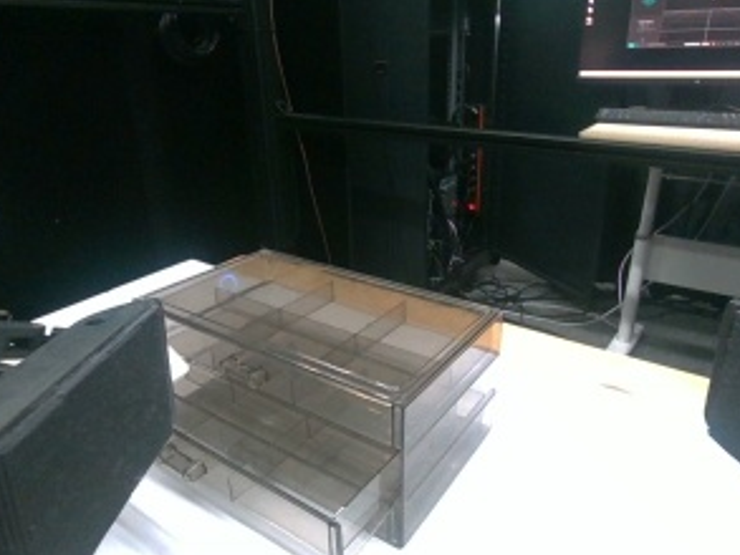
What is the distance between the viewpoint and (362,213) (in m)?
1.741

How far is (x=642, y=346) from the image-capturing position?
1.792 m

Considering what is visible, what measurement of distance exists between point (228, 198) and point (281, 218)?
0.560 ft

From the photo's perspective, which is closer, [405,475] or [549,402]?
[405,475]

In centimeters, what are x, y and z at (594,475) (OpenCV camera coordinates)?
(15.5, 13.7, 37.4)

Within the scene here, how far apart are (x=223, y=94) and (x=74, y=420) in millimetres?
1647

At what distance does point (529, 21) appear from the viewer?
1.934 metres

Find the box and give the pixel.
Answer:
(332,356)

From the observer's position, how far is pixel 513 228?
2.220m

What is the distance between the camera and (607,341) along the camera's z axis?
1.833 m

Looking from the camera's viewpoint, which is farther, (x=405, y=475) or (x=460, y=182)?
(x=460, y=182)

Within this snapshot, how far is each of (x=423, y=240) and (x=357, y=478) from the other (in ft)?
4.967

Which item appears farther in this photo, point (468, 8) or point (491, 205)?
point (491, 205)

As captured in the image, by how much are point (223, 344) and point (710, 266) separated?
1.630m

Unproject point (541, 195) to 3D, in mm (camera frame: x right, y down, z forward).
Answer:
(637, -304, 2026)

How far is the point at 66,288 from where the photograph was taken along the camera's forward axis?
4.383 ft

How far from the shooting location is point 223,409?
0.377 metres

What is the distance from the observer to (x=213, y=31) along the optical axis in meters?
1.459
